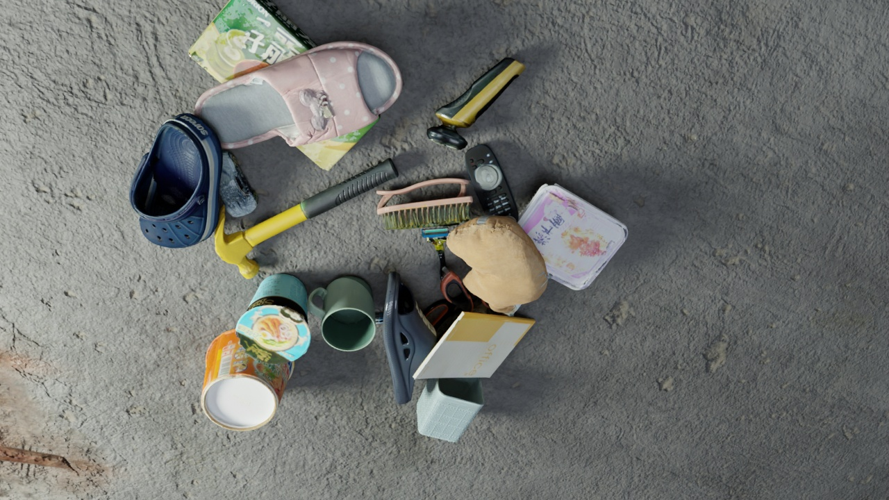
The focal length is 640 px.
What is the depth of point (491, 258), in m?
0.94
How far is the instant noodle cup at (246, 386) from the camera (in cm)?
106.6
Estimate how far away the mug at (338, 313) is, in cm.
101.6
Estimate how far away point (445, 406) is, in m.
1.11
